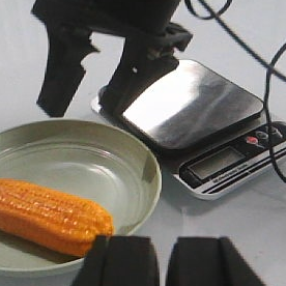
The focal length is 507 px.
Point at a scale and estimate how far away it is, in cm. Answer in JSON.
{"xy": [188, 104], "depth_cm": 53.0}
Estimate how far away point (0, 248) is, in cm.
41.3
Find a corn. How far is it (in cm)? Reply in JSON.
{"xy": [38, 217], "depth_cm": 39.3}
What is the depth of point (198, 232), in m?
0.439
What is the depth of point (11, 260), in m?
0.401
